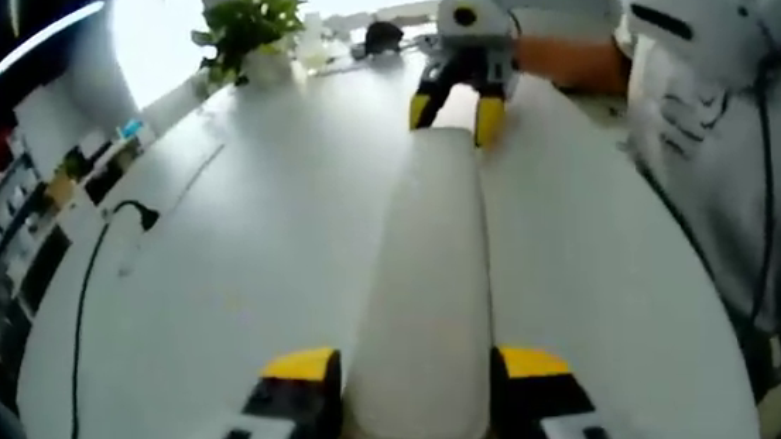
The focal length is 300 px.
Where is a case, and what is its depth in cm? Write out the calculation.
Position in the image: (424, 290)
Opposite edges: (371, 292), (489, 294)
Size in the image = √((489 − 371)² + (294 − 292)²) = 118 px
True size ≈ 5.7 cm
Depth = focal length × true size / size in the image = 300 × 5.7 / 118 = 14.5 cm
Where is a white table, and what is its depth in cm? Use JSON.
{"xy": [226, 309], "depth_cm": 17.9}
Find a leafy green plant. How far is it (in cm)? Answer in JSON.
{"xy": [250, 24], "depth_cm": 61.8}
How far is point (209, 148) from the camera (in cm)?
45.2
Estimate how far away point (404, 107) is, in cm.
38.3
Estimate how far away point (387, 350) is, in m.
0.12
